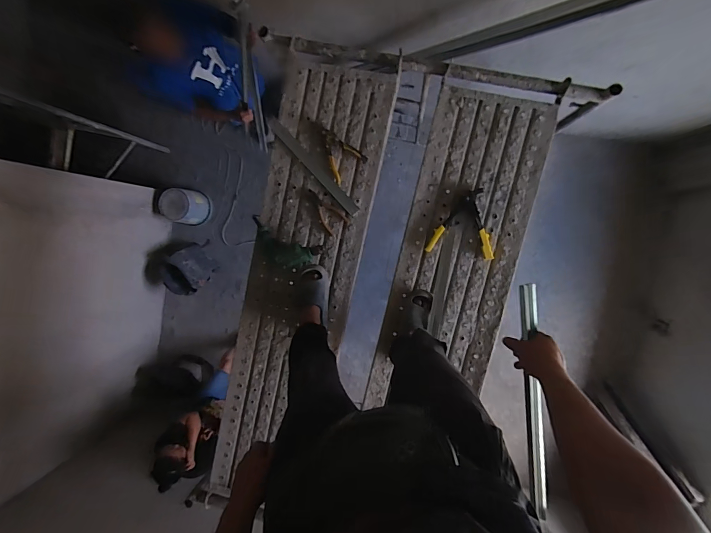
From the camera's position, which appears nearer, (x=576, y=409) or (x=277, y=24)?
(x=576, y=409)

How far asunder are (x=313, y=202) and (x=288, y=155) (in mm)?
194

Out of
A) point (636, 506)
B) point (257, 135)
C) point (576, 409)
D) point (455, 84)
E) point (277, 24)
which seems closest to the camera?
point (636, 506)

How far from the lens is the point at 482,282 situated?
4.222 feet

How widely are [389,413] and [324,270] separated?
84.5cm

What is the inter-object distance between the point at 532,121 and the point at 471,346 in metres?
0.81

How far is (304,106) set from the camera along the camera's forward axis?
50.93 inches

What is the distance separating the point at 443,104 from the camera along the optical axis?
4.174 ft

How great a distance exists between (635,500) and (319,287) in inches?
40.03

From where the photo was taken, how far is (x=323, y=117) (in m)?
1.30

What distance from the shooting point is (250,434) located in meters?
1.42

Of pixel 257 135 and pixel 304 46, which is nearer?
pixel 304 46

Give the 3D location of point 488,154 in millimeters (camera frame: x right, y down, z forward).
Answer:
(470, -395, 1270)

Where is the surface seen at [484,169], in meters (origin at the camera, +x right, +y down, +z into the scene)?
(0.457, -0.343, 1.276)

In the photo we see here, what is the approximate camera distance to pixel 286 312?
53.11 inches

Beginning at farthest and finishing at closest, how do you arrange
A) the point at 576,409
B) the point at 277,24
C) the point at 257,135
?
the point at 257,135
the point at 277,24
the point at 576,409

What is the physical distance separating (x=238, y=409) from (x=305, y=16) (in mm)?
1744

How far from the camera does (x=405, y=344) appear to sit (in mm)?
1304

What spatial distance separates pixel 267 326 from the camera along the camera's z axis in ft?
4.53

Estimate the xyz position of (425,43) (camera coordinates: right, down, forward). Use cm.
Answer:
(33.2, -106.0, 171.4)

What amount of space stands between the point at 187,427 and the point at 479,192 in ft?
7.57

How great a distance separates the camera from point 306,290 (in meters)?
1.31

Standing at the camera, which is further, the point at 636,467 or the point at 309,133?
the point at 309,133
